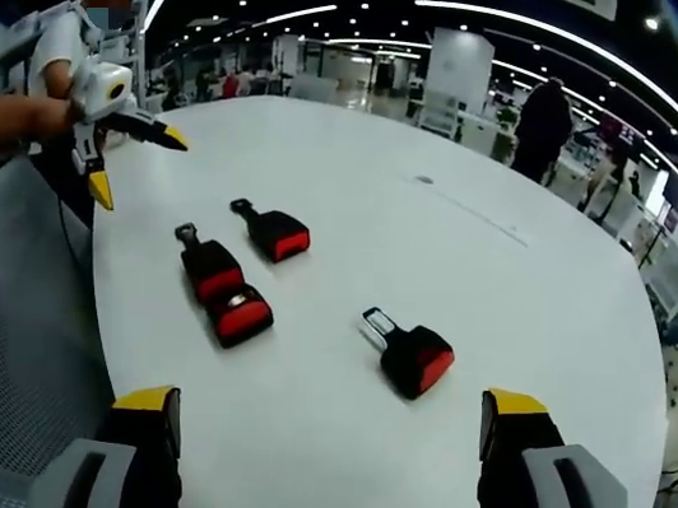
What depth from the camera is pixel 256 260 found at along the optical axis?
0.988ft

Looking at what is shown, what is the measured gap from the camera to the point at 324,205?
1.379 feet

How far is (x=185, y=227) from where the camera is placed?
1.069ft

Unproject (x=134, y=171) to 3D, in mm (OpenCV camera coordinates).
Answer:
(-479, -203, 483)

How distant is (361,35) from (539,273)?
6950 mm

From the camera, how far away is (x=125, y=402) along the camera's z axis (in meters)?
0.07

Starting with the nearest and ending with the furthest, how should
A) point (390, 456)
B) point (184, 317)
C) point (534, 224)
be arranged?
point (390, 456) < point (184, 317) < point (534, 224)

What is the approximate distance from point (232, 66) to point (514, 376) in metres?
6.82

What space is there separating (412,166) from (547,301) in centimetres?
45.7

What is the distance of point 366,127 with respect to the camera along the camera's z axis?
3.080 feet

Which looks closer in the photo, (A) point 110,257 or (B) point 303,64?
(A) point 110,257

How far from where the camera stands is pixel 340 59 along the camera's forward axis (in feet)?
16.37

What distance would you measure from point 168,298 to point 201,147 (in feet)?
1.77

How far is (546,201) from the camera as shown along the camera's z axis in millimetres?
681

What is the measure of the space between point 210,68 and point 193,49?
27.57 inches

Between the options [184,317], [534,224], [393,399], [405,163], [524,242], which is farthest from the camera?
[405,163]

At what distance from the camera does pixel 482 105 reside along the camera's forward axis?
4050mm

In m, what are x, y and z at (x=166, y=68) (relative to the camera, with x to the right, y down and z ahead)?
(-3.571, -4.042, 3.842)

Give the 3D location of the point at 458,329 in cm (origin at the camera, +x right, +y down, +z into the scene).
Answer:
(12.7, 7.8, 25.9)

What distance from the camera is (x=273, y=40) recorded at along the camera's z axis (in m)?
4.59

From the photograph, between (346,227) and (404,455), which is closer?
(404,455)

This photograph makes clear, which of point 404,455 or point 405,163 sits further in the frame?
point 405,163

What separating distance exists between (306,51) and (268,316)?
21.722ft
